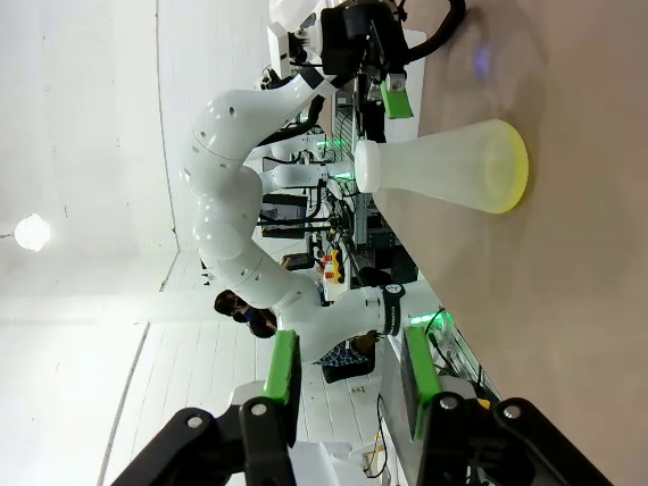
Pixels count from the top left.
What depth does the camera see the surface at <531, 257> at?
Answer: 392 millimeters.
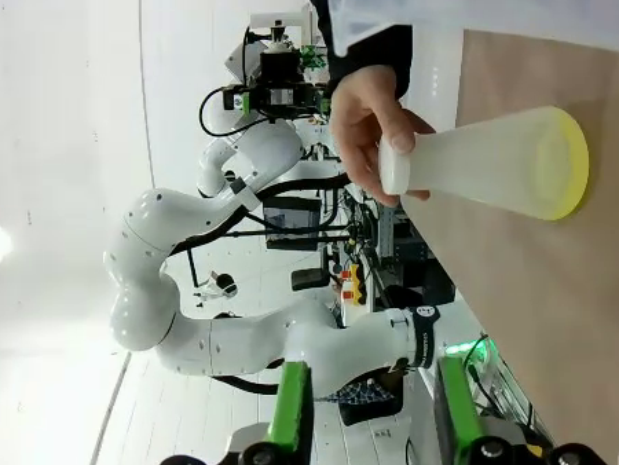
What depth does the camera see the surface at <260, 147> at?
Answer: 821 millimeters.
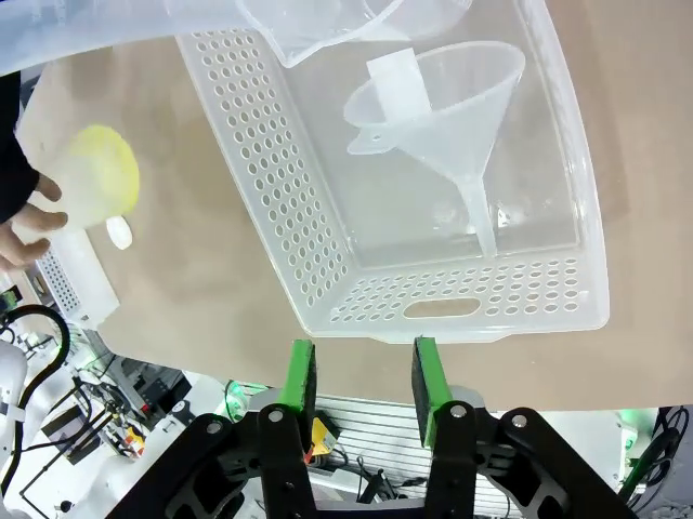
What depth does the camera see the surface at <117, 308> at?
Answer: 687 millimeters.
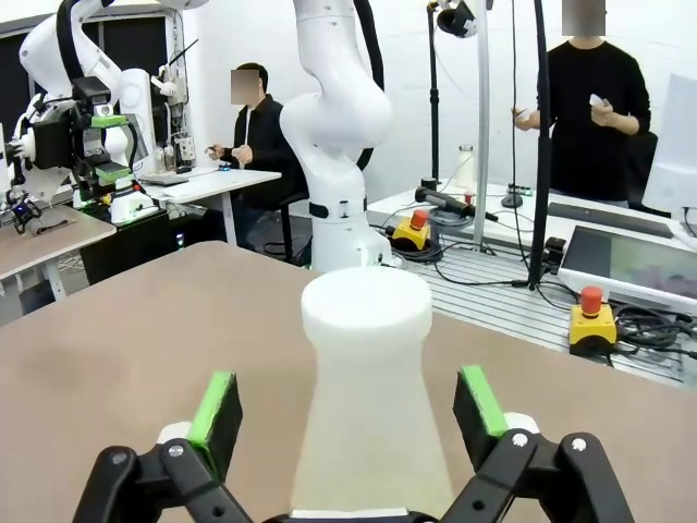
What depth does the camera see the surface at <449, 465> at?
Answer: 257 millimeters.
